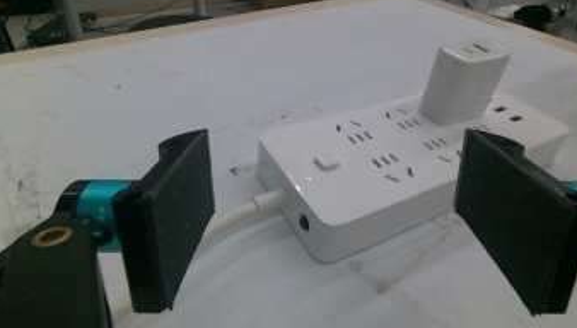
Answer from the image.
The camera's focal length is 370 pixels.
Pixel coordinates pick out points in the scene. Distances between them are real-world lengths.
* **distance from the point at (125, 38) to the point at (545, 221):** 43.8 centimetres
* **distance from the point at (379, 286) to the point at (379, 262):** 1.4 centimetres
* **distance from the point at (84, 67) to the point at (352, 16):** 35.4 centimetres
